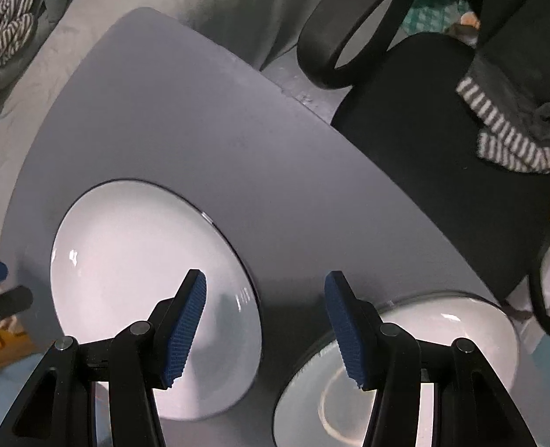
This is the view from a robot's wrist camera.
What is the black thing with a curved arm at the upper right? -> A chair
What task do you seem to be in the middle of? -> Possibly handling or moving dishes
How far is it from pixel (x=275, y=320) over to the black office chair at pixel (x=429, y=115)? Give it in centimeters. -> 36.1
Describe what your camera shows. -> You are looking down at a grey table with white, dark-rimmed round dishes on it, one on the left and more at the lower right. Black gripper fingers reach in from the bottom edge. Beyond the table is a black chair with some dark and striped fabric on it.
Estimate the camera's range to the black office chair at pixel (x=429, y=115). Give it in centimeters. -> 33.0
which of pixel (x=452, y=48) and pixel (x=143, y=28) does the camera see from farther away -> pixel (x=452, y=48)
